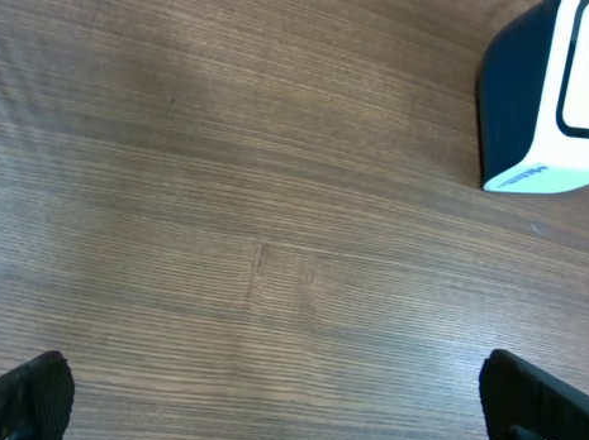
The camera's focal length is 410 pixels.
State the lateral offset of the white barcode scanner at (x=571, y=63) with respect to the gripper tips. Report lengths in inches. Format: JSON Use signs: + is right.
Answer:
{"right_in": 7.0}
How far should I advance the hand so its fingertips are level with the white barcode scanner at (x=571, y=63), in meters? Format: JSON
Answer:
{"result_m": 0.193}
